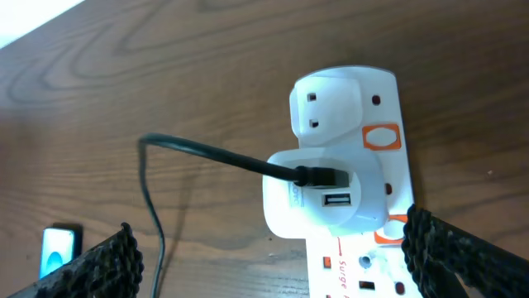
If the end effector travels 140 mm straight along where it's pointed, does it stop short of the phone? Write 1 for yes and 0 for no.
1
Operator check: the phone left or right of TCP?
left
